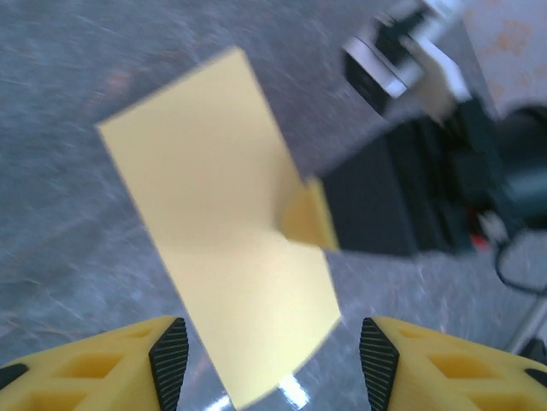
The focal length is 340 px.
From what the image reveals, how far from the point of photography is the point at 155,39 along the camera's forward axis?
0.747 feet

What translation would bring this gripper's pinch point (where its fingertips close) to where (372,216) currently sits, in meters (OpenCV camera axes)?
(0.045, -0.030, 0.056)

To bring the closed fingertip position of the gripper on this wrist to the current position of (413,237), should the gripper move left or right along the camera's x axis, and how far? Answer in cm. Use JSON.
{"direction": "right", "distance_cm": 6.2}

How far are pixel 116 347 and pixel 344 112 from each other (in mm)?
297

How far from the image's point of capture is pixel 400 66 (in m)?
0.171

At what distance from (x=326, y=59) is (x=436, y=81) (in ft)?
0.599

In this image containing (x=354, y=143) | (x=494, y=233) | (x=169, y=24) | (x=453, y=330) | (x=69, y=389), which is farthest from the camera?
(x=453, y=330)

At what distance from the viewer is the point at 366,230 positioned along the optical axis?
151mm

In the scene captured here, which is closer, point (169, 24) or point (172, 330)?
point (172, 330)

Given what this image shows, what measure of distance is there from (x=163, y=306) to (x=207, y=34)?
0.196 m

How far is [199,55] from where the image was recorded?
0.802 ft

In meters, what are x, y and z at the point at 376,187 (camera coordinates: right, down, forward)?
(0.048, -0.008, 0.149)

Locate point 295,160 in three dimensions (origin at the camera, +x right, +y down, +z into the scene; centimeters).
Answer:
(2.1, -3.7, 27.4)

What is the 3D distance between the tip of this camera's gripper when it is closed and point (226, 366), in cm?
13.2

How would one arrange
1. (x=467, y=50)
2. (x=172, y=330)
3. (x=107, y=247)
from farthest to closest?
(x=467, y=50) → (x=107, y=247) → (x=172, y=330)

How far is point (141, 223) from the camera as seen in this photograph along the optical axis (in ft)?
0.648

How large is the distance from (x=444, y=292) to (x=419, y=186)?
253mm

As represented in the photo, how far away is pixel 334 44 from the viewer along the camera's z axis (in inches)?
13.19

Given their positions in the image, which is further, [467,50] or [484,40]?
[484,40]

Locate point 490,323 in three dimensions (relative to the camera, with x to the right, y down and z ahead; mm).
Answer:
(259, 137, 390)

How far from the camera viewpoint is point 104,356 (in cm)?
7.0

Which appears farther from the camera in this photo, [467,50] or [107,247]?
[467,50]

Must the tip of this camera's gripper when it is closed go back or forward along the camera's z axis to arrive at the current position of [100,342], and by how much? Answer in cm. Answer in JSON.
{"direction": "back", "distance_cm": 2.1}

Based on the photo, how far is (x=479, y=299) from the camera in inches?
15.24

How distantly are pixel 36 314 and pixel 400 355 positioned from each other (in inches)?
6.71

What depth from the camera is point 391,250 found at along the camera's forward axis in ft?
0.483
